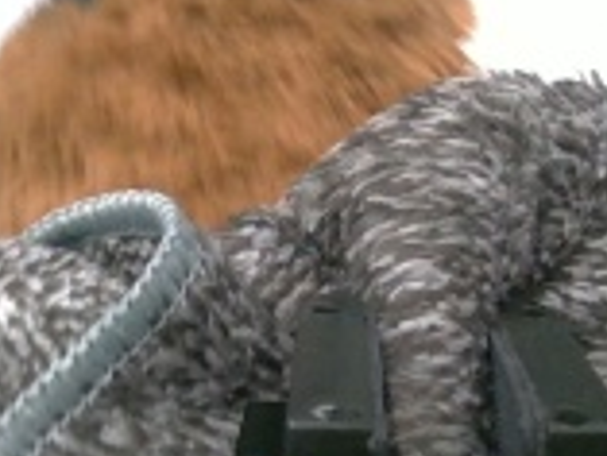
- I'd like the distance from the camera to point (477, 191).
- From the viewpoint of this photo, point (477, 191) is 4.5 inches away.
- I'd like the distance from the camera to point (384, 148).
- From the viewpoint of this photo, point (384, 148) is 5.0 inches away.
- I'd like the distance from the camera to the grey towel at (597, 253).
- From the viewpoint of this photo, the grey towel at (597, 253) is 4.8 inches away.
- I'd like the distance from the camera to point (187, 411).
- From the viewpoint of this photo, point (187, 411) is 4.0 inches away.
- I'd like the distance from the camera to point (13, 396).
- From the viewpoint of this photo, point (13, 396) is 3.7 inches away.
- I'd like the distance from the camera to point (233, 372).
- From the viewpoint of this photo, point (233, 372) is 4.2 inches away.
